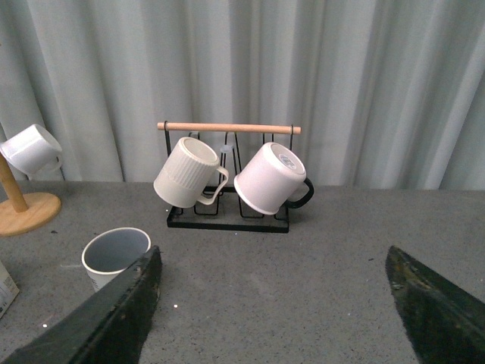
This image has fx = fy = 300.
The distance from the camera to the cup near (191, 164) comes out to 474 mm.
With respect to the gripper tips, the lateral displacement of the cup near (191, 164) is 90 mm to the left.
